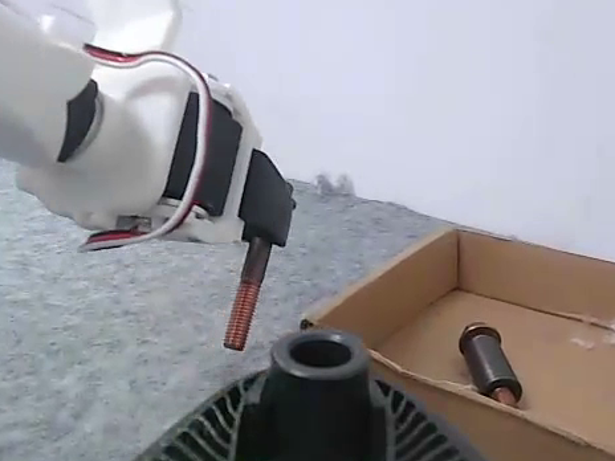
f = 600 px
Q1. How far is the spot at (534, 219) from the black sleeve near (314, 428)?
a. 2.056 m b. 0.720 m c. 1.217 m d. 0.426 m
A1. d

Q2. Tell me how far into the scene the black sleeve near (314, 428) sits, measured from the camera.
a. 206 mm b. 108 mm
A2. b

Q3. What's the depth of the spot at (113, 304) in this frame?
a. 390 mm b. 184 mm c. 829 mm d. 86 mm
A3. a

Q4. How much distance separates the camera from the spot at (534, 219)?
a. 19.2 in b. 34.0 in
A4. a

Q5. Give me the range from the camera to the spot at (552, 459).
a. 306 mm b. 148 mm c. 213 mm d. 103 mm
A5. c

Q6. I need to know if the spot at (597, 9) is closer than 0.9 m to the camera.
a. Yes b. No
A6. a

